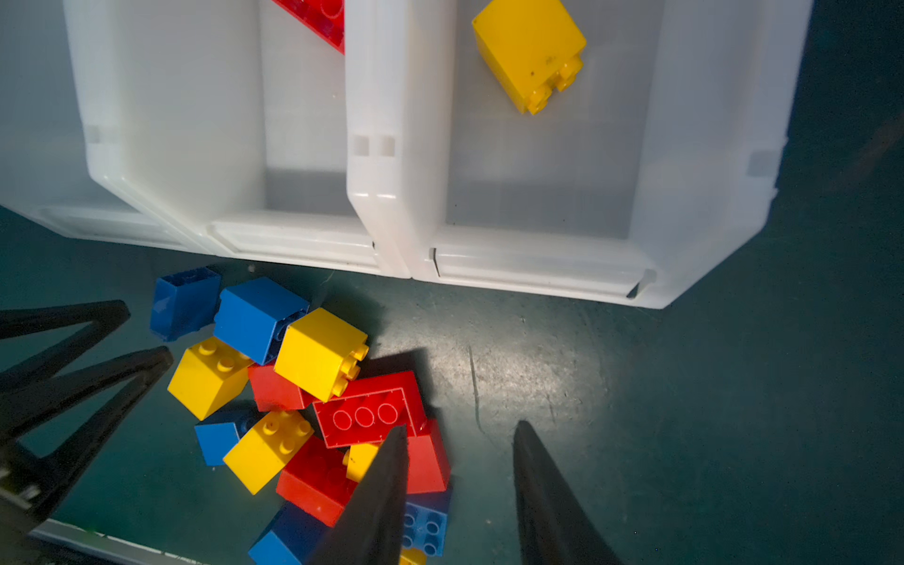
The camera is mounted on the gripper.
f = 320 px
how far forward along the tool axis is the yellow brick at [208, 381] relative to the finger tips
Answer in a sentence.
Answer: For the fingertips to be even with the yellow brick at [208, 381], the arm must advance 9.1 centimeters.
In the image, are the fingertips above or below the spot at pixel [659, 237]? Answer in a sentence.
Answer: In the image, the fingertips are below the spot at pixel [659, 237].
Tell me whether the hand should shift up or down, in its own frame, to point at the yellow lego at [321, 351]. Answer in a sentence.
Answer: In the gripper's frame, pointing straight at the yellow lego at [321, 351] requires the gripper to move down.
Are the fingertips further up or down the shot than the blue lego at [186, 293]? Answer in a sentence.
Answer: The fingertips are further down in the shot.
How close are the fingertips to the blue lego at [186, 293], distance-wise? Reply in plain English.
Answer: Straight-line range from the fingertips to the blue lego at [186, 293]: 20.8 centimeters.
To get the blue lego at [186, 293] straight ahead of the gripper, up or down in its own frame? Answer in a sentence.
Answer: To aim directly at the blue lego at [186, 293], the end effector must shift, in its own frame, down.
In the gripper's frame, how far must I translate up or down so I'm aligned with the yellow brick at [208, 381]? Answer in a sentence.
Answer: In the end effector's frame, the vertical correction needed to align with the yellow brick at [208, 381] is 6.8 centimeters down.
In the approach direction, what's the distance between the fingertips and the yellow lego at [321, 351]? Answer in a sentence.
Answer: Moving straight along its axis, the tool tip reaches the level of the yellow lego at [321, 351] after 8.5 centimeters.
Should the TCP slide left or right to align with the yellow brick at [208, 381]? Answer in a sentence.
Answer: For alignment with the yellow brick at [208, 381], the direction of travel is left.
